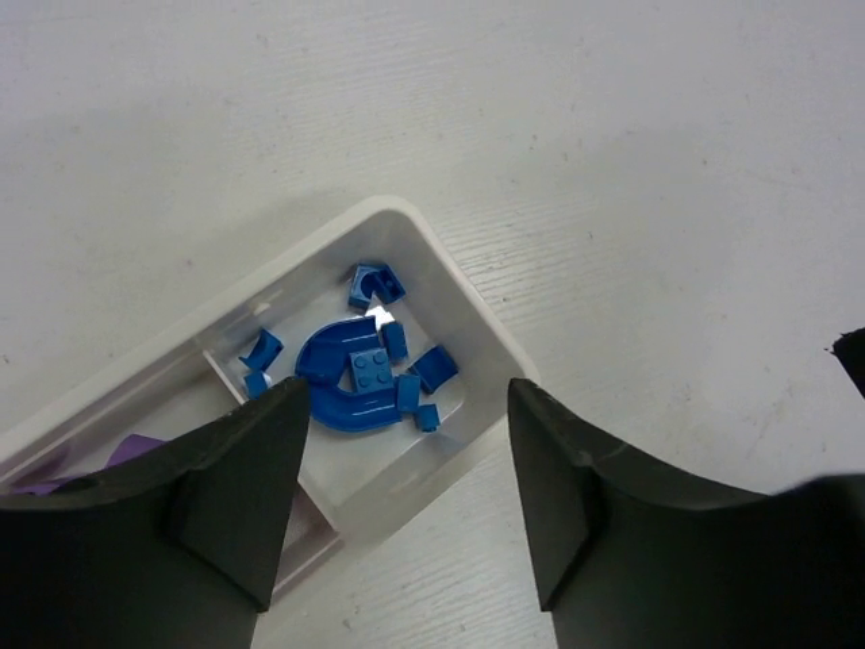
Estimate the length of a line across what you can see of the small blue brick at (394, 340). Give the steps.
True span: about 1.7 cm
Edge pixels: (390, 324), (401, 360)
Span in pixels = sqrt((401 - 390)^2 + (360 - 324)^2) = 38 px
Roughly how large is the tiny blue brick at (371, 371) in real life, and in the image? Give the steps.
True span: about 1.7 cm
Edge pixels: (368, 351), (375, 391)
Span in pixels = sqrt((375 - 368)^2 + (391 - 351)^2) = 41 px
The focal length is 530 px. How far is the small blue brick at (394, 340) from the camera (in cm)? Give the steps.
Distance = focal length * true span / span in pixels = 530 * 1.7 / 38 = 23.7 cm
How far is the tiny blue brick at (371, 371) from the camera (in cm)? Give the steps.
Distance = focal length * true span / span in pixels = 530 * 1.7 / 41 = 22.0 cm
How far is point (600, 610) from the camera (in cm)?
7.6
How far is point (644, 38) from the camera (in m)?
0.302
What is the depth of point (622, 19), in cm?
30.1
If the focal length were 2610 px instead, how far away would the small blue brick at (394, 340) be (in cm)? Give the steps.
Distance = focal length * true span / span in pixels = 2610 * 1.7 / 38 = 116.8 cm
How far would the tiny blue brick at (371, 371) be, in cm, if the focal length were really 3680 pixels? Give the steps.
Distance = focal length * true span / span in pixels = 3680 * 1.7 / 41 = 152.6 cm
